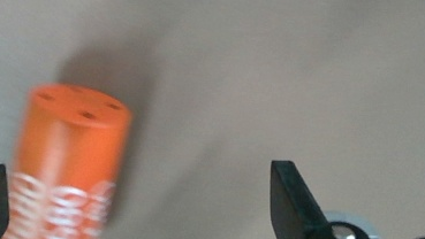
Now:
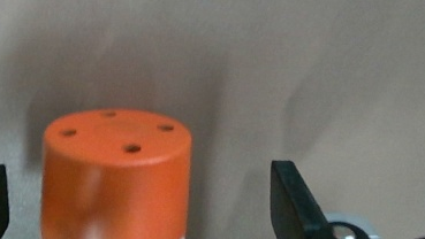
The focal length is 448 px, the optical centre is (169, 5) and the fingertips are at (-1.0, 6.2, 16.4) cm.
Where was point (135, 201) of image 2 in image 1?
[83, 149]
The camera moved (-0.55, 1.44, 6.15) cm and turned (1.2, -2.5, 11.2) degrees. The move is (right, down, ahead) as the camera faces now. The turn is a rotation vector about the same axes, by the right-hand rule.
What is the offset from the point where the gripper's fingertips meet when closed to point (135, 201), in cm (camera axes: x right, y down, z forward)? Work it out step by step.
Same point in image 1: (83, 149)
Lens distortion: small
With the camera's turn undone = (83, 149) rotated by (-1.2, 2.5, -11.2) degrees = (133, 171)
Shift in y = 171 − 201 = -30 px
Pixels from centre = 171 − 5 = 166 px
Depth = (focal length × move down − pixels from centre × move ahead) ÷ shift = (448 × 1.44 − 166 × 6.15) ÷ (-30) = (645.12 − 1020.9) ÷ (-30) = -375.78 ÷ (-30) = 12.5 cm
Right of the camera = (x − centre x) × depth ÷ focal length = (135 − 169) × 12.5 ÷ 448 = -0.9 cm
Down from the camera = (y − centre y) × depth ÷ focal length = (201 − 5) × 12.5 ÷ 448 = 5.5 cm
From the fingertips = (right, down, depth) − fingertips = (-0.9, 5.5, 12.5) − (-1.0, 6.2, 16.4) = (0.1, -0.7, -3.9) cm
If I closed now, would that point be between the fingertips? maybe
